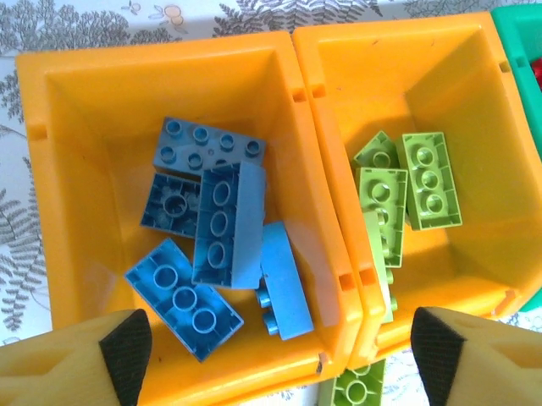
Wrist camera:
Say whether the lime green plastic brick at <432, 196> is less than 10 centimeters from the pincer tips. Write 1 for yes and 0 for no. 0
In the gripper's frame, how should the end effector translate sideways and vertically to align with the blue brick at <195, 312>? 4.5 centimeters left; 6.0 centimeters down
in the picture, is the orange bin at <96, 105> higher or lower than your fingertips higher
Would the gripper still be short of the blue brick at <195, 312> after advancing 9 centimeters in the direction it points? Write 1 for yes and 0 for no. 0
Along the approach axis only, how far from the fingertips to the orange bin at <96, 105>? about 9.8 centimeters
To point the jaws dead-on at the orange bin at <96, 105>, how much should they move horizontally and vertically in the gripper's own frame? 9.0 centimeters left; 4.5 centimeters up
